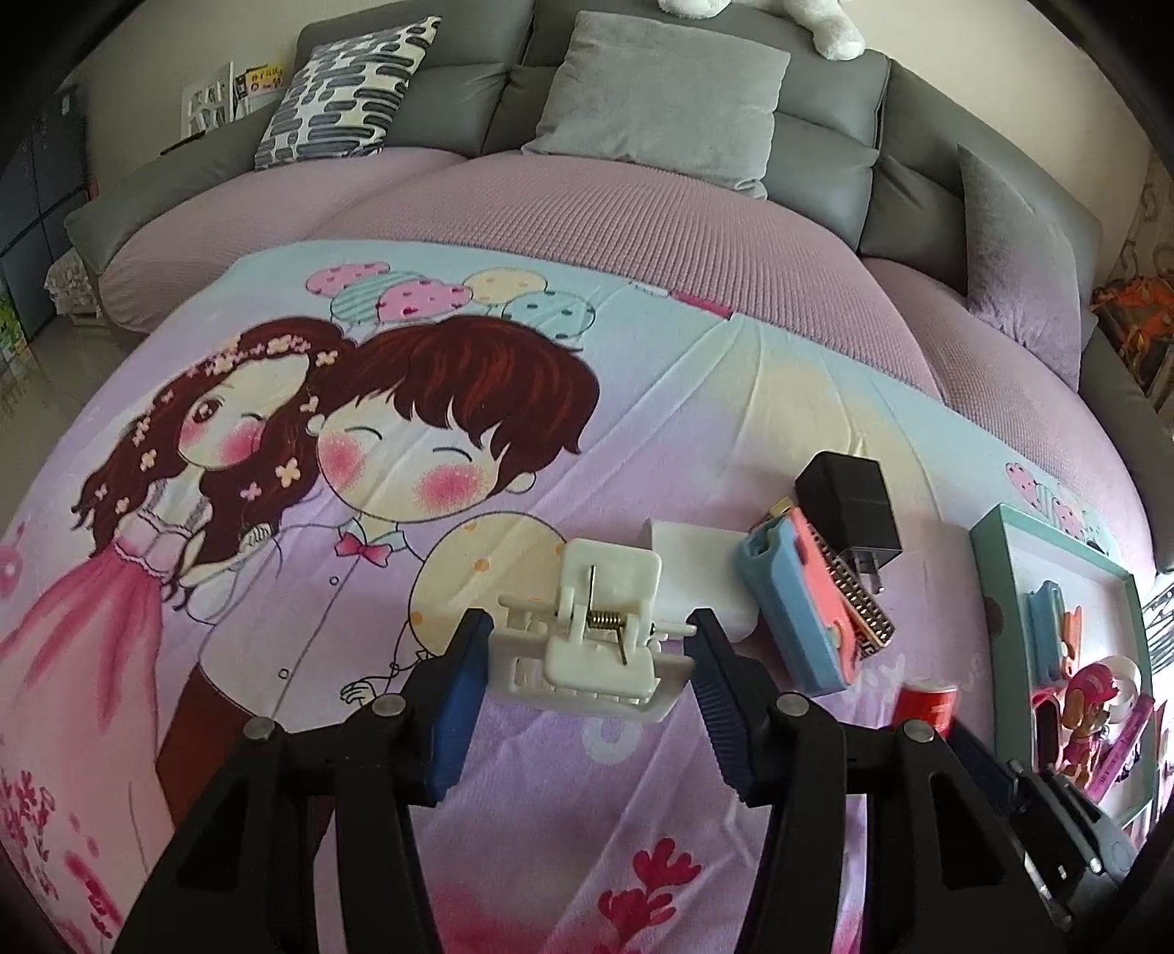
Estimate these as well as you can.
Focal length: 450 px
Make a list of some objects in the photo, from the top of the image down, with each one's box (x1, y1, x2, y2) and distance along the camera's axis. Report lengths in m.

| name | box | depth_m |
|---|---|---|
| black power adapter | [795, 451, 902, 592] | 0.180 |
| blue plastic clip | [737, 514, 848, 696] | 0.138 |
| red cylindrical object | [890, 680, 958, 738] | 0.107 |

